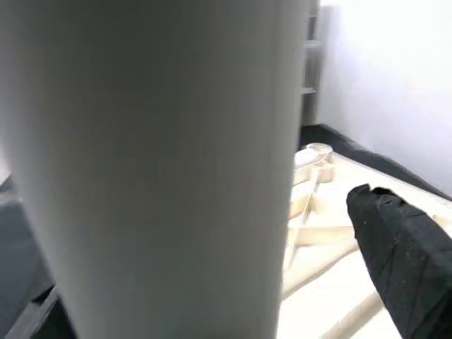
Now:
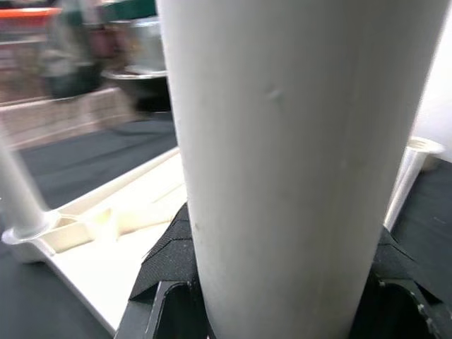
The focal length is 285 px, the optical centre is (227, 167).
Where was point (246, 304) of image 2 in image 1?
out of view
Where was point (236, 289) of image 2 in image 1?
out of view
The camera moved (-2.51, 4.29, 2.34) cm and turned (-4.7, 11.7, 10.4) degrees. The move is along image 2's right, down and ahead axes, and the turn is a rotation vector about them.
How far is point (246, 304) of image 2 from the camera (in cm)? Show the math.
Same point in image 1: out of view, so can't triangulate
Depth by eye ≈ 5.6 cm
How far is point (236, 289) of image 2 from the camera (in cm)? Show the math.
Same point in image 1: out of view, so can't triangulate
Depth by eye ≈ 5.6 cm
